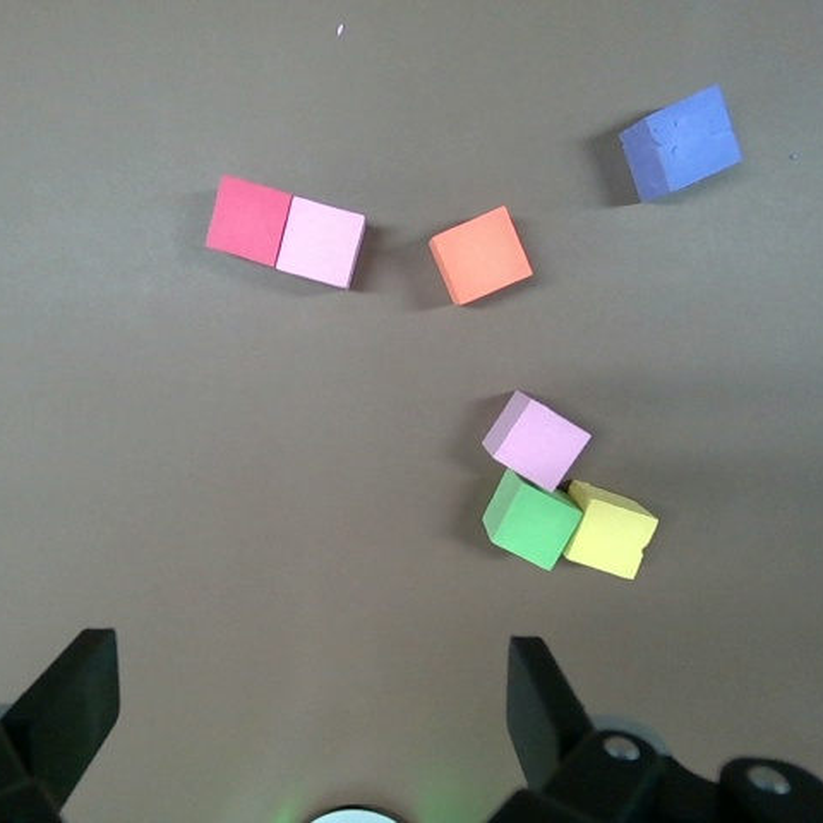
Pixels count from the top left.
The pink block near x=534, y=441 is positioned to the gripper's right.
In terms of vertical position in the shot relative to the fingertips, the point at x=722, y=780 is further down.
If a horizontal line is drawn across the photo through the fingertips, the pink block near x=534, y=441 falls above it.
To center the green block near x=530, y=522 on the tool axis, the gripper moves 16.1 centimeters to the right and 6.3 centimeters down.
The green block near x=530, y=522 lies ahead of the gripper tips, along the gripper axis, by 40.6 centimeters.
